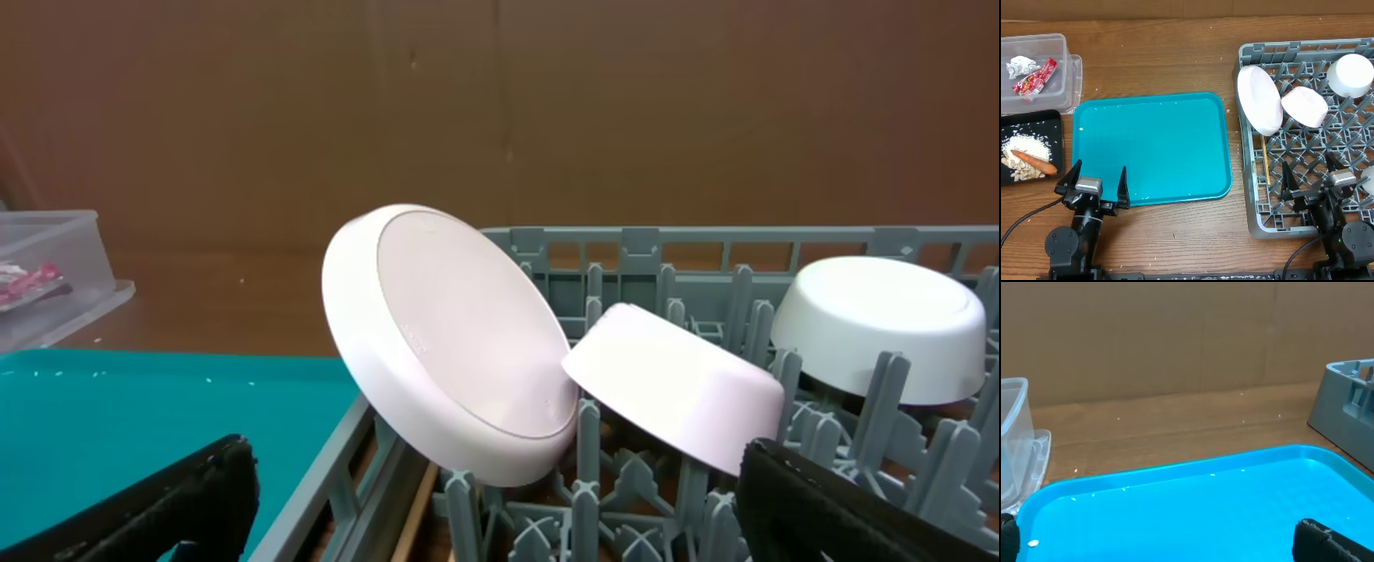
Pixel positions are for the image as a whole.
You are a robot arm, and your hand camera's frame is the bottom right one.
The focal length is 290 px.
Question: In this picture, how far from the camera is the teal tray near (1210, 507)? (Unit: cm) Number only.
Answer: 33.4

Question: How far is the teal tray near (1210, 507) laterally from where the fingertips are? (Unit: cm)
Answer: 6.1 to the right

